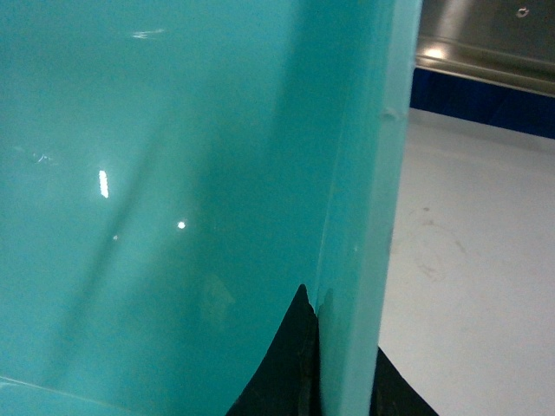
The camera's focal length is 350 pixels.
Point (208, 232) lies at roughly 16 centimetres from the camera.
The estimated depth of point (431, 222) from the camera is 36 centimetres.
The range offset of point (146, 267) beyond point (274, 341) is 8 centimetres.
